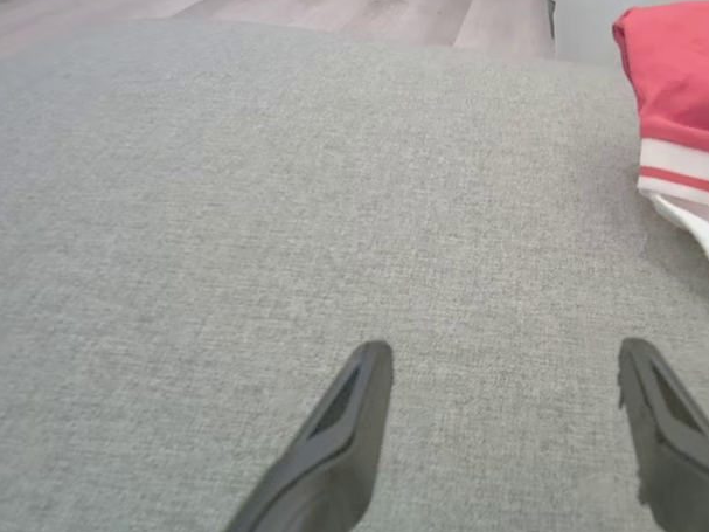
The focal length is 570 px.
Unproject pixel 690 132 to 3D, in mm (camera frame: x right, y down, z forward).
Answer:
(114, -47, 179)

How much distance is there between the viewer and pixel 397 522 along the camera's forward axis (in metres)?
0.131

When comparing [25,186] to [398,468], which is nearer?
[398,468]

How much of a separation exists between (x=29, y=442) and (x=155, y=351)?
3.6 cm

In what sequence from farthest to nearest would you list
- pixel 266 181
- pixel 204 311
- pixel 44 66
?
pixel 44 66 > pixel 266 181 > pixel 204 311

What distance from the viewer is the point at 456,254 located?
198 millimetres

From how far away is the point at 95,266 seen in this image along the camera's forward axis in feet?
0.676

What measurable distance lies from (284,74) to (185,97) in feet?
0.179

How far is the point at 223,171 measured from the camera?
0.810 feet

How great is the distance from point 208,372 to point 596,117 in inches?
8.78

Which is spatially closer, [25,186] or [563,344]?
[563,344]

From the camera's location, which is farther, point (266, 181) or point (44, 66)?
point (44, 66)

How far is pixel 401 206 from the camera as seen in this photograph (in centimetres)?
22.1

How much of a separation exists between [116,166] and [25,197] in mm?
32

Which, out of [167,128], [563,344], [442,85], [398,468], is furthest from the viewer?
[442,85]

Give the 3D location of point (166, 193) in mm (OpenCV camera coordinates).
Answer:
(-67, -26, 236)

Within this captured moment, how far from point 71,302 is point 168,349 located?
0.038 m

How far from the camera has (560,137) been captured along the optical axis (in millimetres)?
262

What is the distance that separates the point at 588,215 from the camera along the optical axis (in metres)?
0.211

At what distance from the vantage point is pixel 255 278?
0.640ft

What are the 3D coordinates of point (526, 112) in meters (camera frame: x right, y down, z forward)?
(0.086, -0.078, 0.285)

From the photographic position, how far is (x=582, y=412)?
0.146m

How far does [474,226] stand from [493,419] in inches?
3.29
